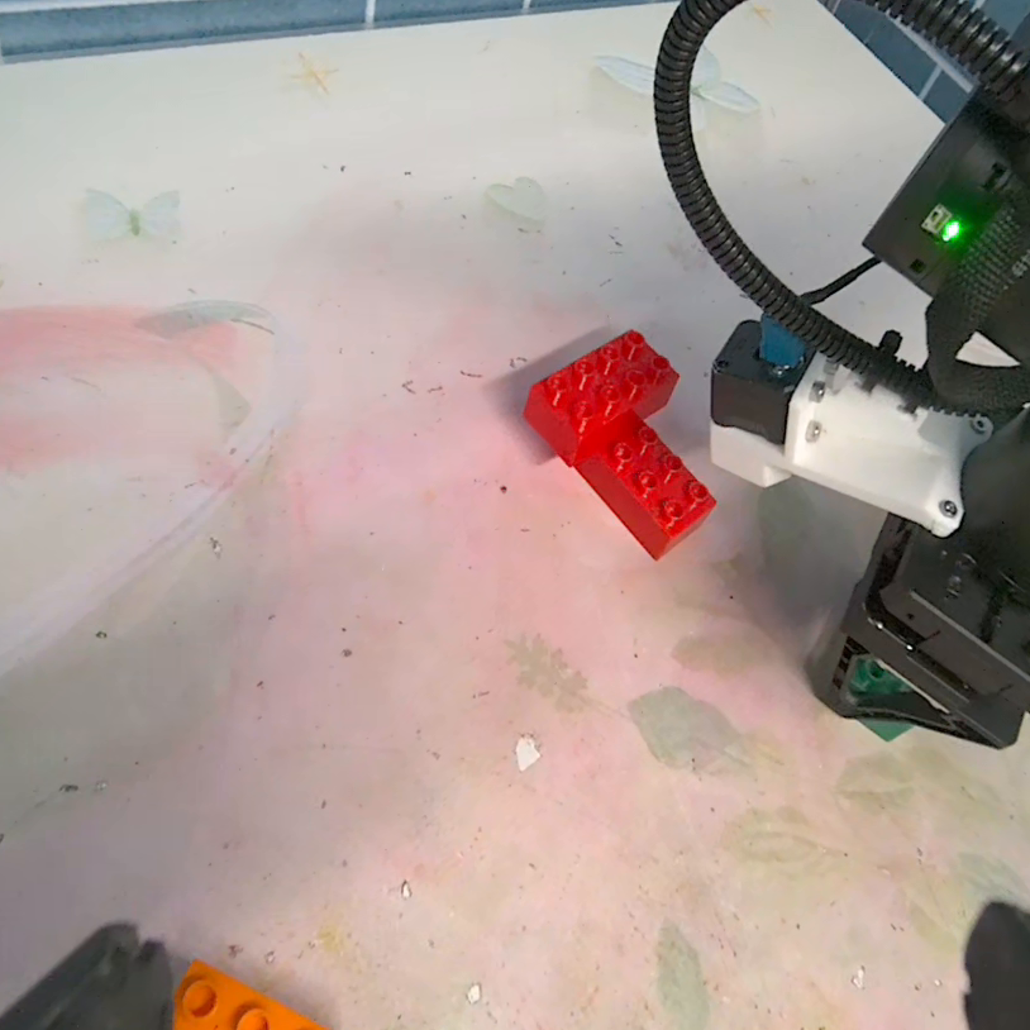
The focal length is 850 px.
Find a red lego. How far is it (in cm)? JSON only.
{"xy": [587, 408], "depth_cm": 35.0}
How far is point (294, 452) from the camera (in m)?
0.344
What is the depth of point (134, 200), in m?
0.390
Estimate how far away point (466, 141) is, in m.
0.476
